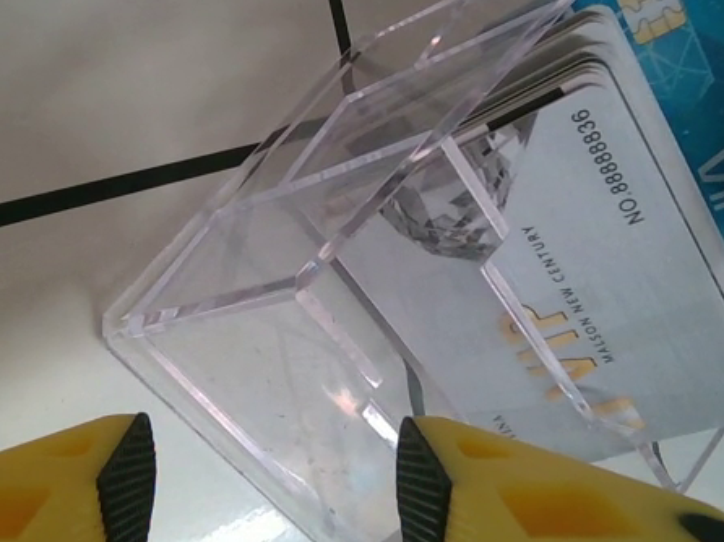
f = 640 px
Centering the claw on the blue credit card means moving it 8 cm to the right and 6 cm up.
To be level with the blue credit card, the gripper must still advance 5 cm.
